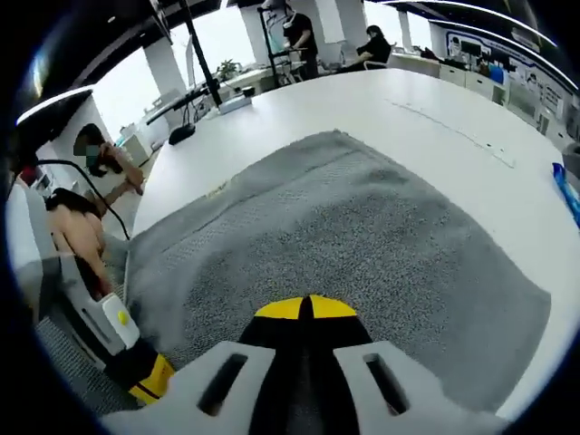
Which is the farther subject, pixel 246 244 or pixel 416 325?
pixel 246 244

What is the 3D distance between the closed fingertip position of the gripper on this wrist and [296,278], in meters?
0.016

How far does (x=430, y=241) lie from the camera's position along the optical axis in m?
0.128

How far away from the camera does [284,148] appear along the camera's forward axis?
0.268 meters

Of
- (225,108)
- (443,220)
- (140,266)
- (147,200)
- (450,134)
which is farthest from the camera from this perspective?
(225,108)

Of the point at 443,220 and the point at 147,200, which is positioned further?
the point at 147,200

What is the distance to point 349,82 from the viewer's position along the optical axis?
540 millimetres

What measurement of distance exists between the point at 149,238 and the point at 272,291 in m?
0.201

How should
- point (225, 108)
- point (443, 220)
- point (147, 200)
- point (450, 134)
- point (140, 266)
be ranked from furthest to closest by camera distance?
point (225, 108) > point (147, 200) > point (450, 134) > point (140, 266) > point (443, 220)

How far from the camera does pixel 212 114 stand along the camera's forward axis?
1.825 ft

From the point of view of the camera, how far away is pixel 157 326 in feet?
0.379

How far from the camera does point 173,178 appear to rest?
11.76 inches

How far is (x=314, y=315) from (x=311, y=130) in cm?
27.8

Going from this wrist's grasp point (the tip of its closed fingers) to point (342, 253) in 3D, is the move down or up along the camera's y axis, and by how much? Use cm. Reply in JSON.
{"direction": "up", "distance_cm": 2.3}

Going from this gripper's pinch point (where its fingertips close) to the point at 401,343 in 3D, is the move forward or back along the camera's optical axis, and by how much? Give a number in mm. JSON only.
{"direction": "back", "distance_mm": 41}

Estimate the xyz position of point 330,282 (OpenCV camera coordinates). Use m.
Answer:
(0.020, 0.050, 0.127)

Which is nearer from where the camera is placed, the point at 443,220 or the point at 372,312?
the point at 372,312

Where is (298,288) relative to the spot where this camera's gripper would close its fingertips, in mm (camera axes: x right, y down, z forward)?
(-13, 0, 0)

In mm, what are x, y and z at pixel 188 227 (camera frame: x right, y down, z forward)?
(-130, 20, 194)

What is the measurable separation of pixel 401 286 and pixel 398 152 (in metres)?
0.173

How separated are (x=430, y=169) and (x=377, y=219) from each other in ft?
0.354

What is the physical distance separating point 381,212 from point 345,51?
3335 mm

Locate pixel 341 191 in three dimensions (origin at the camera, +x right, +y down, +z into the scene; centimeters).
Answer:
(3.9, -1.8, 18.3)

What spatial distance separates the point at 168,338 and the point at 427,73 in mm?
3305

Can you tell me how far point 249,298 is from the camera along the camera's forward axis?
0.128 m

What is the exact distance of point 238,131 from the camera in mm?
367

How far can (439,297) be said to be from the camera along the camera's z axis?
3.86 inches
